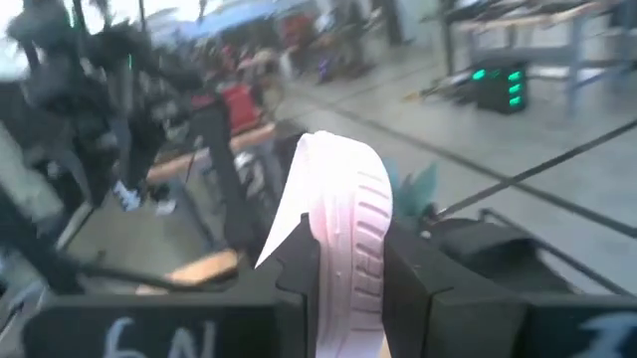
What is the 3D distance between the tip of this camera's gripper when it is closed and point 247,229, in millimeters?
601

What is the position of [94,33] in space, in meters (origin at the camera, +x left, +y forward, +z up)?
(0.242, 0.349, 0.159)

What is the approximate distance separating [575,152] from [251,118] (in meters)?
2.297

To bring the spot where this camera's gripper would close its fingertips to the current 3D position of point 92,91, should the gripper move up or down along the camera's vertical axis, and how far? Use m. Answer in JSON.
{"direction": "up", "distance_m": 0.109}

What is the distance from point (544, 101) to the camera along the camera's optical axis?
10.092ft

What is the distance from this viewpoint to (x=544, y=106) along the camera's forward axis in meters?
2.992

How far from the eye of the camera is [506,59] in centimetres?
309.3

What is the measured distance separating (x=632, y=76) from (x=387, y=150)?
7.725 ft

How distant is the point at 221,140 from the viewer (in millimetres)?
670

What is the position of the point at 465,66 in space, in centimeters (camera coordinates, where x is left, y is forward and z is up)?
(-177.4, 378.7, 133.4)

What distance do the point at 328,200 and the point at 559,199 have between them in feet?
7.720

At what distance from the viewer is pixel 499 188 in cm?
219.8

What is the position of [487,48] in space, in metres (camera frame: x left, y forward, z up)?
(-1.743, 3.239, 1.324)

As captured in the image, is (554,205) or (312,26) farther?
(312,26)

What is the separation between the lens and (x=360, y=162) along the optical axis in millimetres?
99

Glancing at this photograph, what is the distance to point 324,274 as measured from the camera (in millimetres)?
87

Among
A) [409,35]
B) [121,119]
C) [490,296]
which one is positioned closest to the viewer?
[490,296]

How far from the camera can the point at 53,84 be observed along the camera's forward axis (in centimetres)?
31.8

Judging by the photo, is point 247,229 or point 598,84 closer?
point 247,229

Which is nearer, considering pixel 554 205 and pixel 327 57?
pixel 554 205

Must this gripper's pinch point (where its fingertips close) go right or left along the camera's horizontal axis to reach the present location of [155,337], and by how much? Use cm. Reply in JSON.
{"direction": "left", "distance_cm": 2.8}

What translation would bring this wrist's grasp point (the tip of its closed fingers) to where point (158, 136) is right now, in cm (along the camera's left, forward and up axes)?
(18.6, 25.1, 6.6)

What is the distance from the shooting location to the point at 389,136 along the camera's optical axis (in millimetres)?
3473

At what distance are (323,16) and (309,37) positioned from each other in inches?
14.88

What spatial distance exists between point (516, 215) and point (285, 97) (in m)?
3.959

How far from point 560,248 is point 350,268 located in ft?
6.564

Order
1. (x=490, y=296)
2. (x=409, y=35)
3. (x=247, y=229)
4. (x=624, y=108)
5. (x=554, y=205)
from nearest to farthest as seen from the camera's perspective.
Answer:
1. (x=490, y=296)
2. (x=247, y=229)
3. (x=554, y=205)
4. (x=624, y=108)
5. (x=409, y=35)
